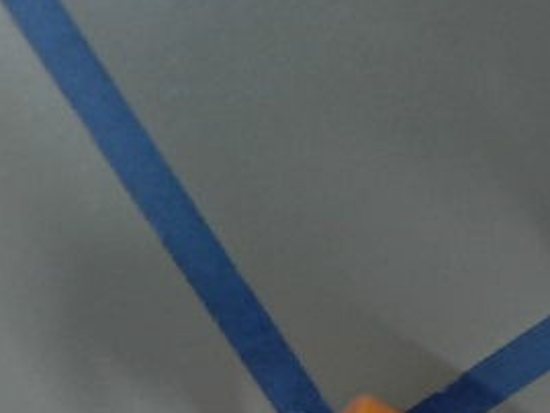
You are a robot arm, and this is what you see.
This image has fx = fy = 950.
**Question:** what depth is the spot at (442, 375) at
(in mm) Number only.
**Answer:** 196

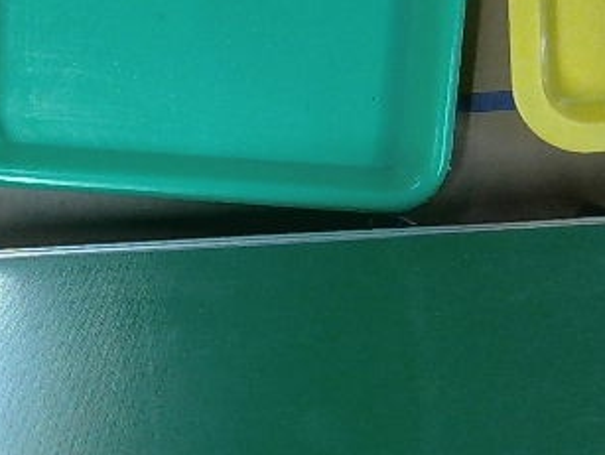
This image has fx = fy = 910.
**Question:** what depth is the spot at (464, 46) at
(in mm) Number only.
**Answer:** 472

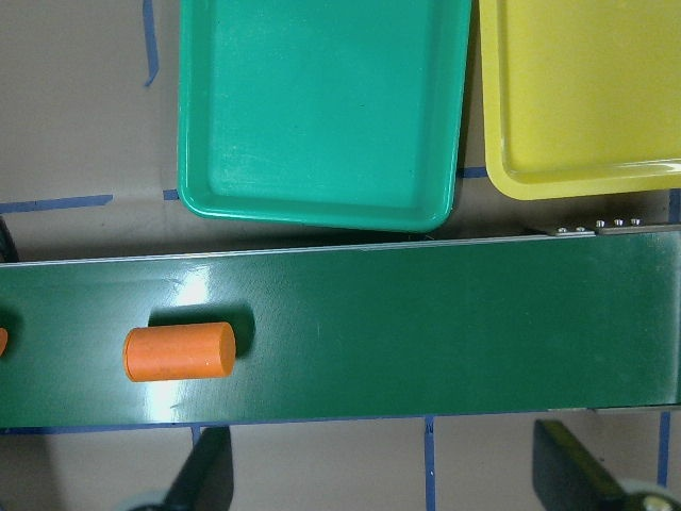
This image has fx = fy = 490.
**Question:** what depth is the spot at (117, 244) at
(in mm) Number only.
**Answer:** 495

